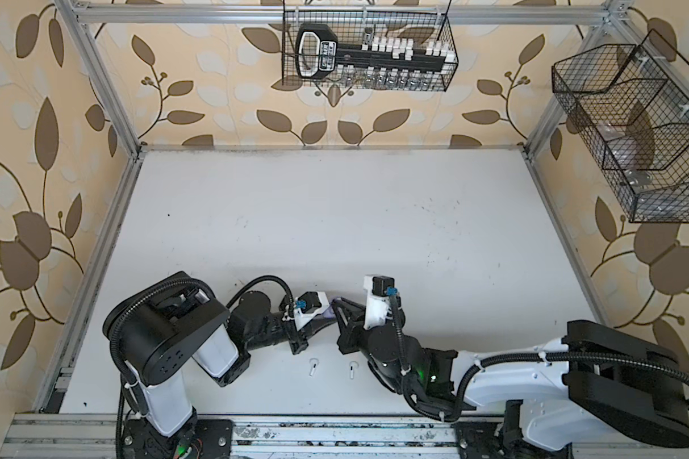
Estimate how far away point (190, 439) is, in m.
0.680
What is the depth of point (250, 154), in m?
1.220
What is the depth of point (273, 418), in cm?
78.2
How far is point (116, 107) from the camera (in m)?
1.136
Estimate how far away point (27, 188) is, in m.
0.807
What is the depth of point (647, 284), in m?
0.848
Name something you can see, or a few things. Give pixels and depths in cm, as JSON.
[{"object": "black tool with white pieces", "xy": [320, 52], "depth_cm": 84.7}]
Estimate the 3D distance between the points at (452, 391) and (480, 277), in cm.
43.1
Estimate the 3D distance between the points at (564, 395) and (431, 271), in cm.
51.2
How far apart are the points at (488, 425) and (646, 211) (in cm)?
45.9
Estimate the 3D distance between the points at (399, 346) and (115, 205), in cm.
88.6
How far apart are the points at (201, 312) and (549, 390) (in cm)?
42.1
